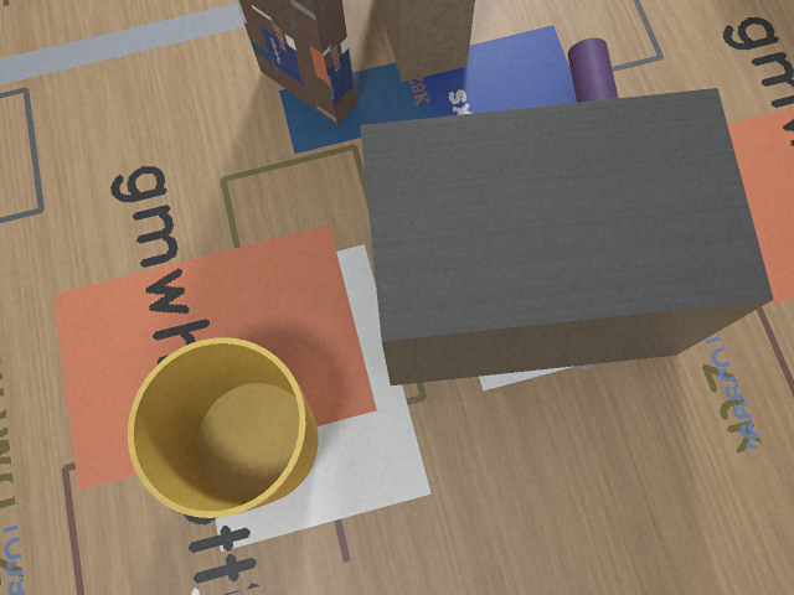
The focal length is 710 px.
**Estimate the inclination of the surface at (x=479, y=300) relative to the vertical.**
about 90 deg

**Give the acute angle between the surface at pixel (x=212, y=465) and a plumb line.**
about 90 deg

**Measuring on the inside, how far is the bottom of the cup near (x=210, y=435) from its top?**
about 2.3 in

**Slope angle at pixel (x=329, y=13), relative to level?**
about 90 deg

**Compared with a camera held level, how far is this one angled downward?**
about 74 deg

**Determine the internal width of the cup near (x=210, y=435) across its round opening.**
about 2.1 in

